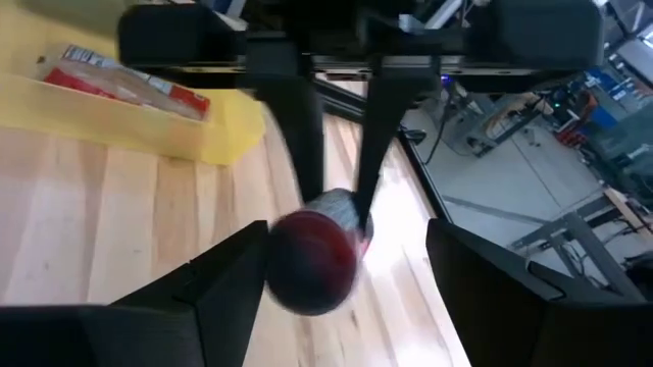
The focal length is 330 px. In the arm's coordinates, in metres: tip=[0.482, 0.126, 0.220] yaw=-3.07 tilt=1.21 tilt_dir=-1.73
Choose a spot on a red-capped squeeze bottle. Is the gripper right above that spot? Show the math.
Red-capped squeeze bottle: at (318, 241)
Going straight down, the gripper lands at: (356, 238)
Gap right in the picture ≈ -0.012 m
Gap up in the picture ≈ -0.002 m
Picture right, in the arm's axes = (cos(yaw), sin(yaw)) = (cos(-3.07), sin(-3.07)) = (-0.997, -0.072)
Picture up, in the arm's axes = (-sin(yaw), cos(yaw)) = (0.072, -0.997)
Move = gap right × picture right + gap up × picture up = -0.012 × (-0.997, -0.072) + (-0.002) × (0.072, -0.997) = (0.012, 0.003) m
Goal = tip + move = (0.482, 0.126) + (0.012, 0.003) = (0.494, 0.129) m
Distance to move = √(0.012² + 0.003²) = 0.012 m
Lined up (within 0.02 m)? 0.012 < 0.02, so yes
